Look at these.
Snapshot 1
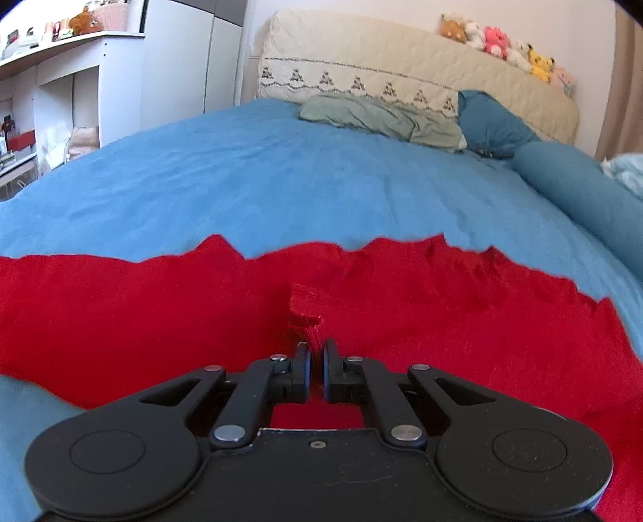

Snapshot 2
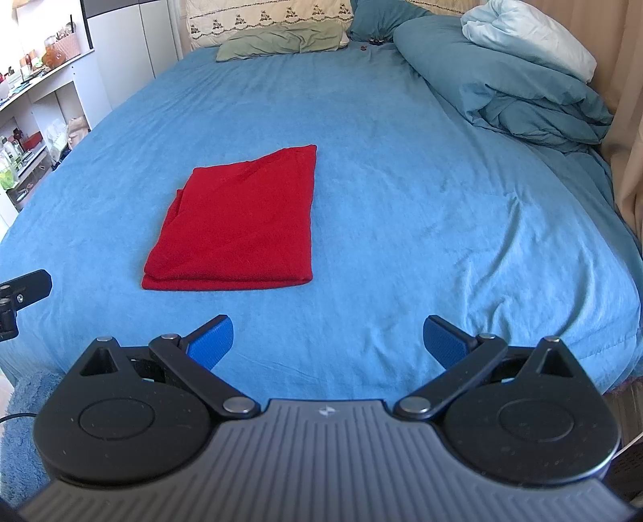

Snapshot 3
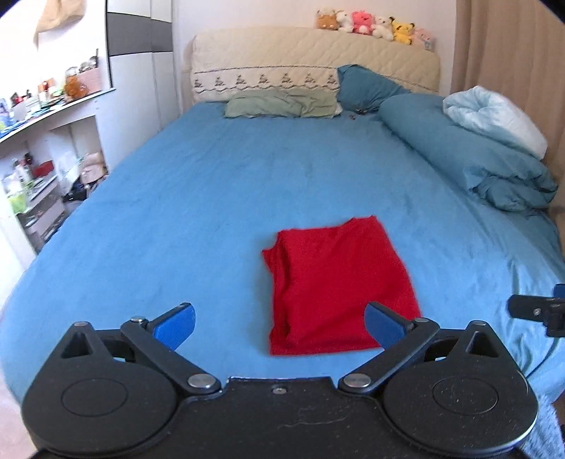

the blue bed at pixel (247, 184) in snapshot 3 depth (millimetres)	700
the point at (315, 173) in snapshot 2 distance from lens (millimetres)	485
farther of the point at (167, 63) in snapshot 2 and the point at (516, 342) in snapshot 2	point at (167, 63) in snapshot 2
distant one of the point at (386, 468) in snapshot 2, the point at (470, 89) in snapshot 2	point at (470, 89) in snapshot 2
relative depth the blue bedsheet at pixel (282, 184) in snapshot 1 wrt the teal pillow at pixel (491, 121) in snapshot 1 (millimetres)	-693
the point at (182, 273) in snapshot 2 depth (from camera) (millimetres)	339
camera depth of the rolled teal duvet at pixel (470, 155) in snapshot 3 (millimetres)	632
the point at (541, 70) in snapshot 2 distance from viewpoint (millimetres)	458
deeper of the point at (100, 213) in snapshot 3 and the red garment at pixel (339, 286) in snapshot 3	point at (100, 213) in snapshot 3
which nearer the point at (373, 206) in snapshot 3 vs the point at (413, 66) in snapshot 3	point at (373, 206) in snapshot 3
